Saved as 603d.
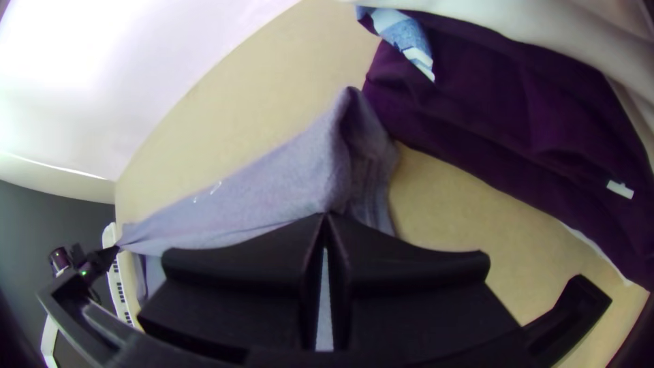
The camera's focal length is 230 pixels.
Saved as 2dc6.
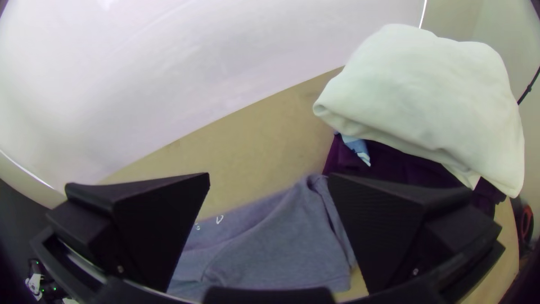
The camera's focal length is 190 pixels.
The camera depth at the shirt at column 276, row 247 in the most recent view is 244 millimetres.
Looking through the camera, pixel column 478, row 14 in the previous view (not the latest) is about 60 millimetres away.
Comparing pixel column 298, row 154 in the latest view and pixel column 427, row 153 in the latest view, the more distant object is pixel column 298, row 154 in the latest view.
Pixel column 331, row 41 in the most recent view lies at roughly 470 millimetres from the camera.
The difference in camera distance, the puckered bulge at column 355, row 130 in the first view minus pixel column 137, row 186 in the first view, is -245 millimetres.
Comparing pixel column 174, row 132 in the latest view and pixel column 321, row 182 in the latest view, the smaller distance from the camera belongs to pixel column 321, row 182 in the latest view.
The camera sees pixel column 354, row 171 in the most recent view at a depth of 229 millimetres.
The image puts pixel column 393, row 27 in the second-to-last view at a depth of 110 millimetres.
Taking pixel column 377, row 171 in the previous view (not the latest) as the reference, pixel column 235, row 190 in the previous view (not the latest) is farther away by 61 millimetres.
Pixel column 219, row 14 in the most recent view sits 331 millimetres from the camera.
